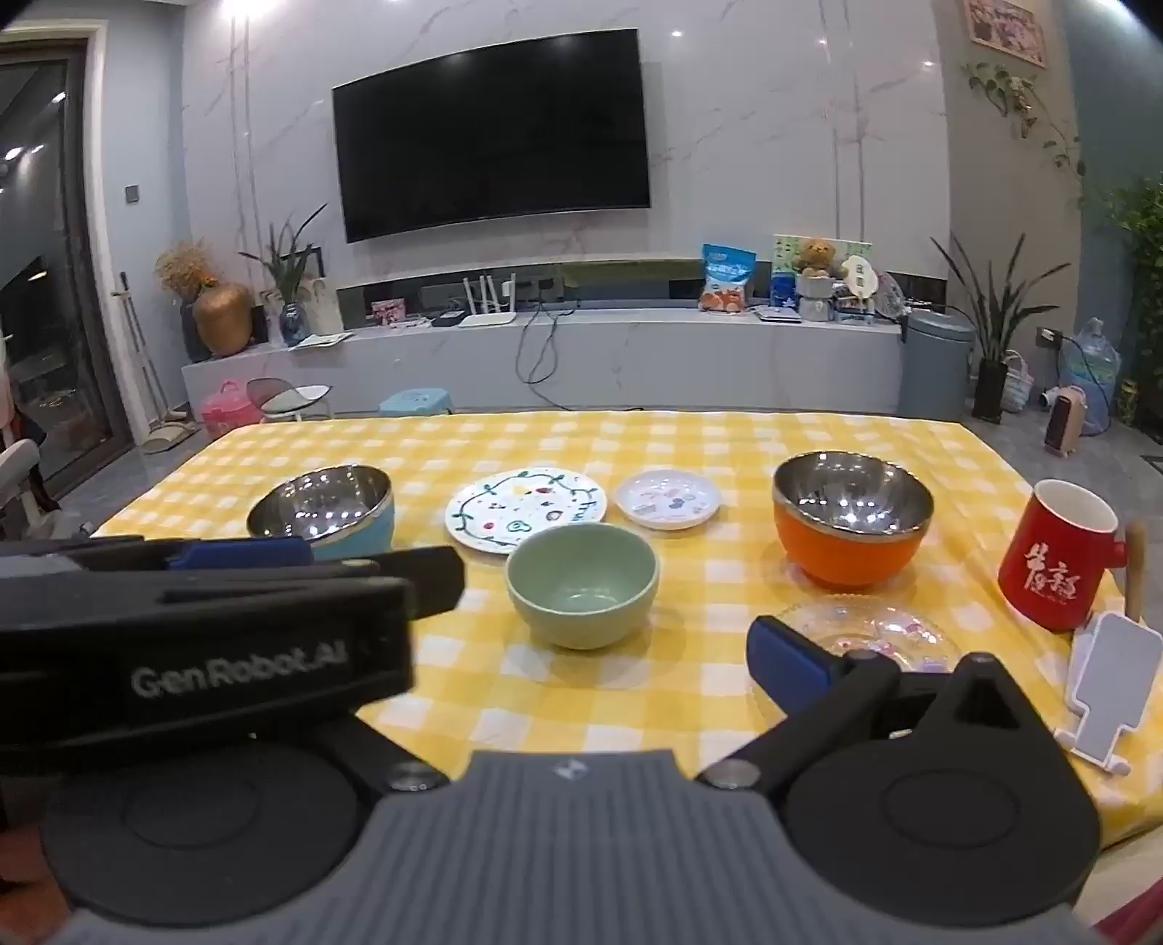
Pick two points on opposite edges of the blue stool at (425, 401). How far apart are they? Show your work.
Physical size ≈ 23.7 cm
Edges: (380, 404), (451, 400)
Apparent size = √((451 − 380)² + (404 − 400)²) = 71 px
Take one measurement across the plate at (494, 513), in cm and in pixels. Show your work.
Physical size ≈ 15.0 cm
Edges: (449, 532), (592, 480)
Apparent size = √((592 − 449)² + (532 − 480)²) = 152 px
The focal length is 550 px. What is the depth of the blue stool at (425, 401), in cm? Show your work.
Depth = focal length × physical size ÷ apparent size = 550 × 23.7 ÷ 71 = 183.6 cm
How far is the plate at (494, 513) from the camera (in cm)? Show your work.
Depth = focal length × physical size ÷ apparent size = 550 × 15.0 ÷ 152 = 54.3 cm
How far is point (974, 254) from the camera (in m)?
1.59
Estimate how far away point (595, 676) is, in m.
0.33
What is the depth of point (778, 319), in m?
1.75
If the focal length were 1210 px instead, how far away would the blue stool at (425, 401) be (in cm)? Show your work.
Depth = focal length × physical size ÷ apparent size = 1210 × 23.7 ÷ 71 = 403.9 cm
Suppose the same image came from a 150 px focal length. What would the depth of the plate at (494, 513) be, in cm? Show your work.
Depth = focal length × physical size ÷ apparent size = 150 × 15.0 ÷ 152 = 14.8 cm
